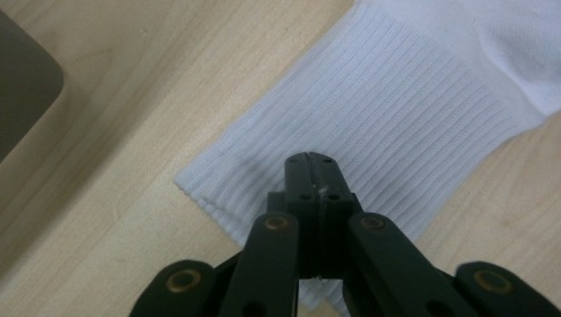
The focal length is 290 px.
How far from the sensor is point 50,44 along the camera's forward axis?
0.374 ft

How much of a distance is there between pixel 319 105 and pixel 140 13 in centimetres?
8.1

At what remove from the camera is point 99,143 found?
0.375ft

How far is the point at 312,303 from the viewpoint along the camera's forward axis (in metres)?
0.105

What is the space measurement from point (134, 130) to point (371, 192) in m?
0.096

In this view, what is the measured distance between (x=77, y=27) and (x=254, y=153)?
0.089m

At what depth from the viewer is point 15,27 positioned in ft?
0.342

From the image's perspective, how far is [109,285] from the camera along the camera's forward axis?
114 millimetres

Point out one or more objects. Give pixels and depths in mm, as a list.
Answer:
- ribbed cuff (412, 111): 112 mm

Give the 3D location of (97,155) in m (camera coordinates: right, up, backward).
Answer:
(-0.073, 0.001, -0.114)

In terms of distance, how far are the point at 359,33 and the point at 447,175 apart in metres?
0.069

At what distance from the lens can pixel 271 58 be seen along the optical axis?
0.117 meters

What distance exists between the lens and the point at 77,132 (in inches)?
4.49

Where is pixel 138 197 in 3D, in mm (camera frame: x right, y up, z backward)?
(-57, -16, -114)

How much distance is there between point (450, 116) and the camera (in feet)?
0.386
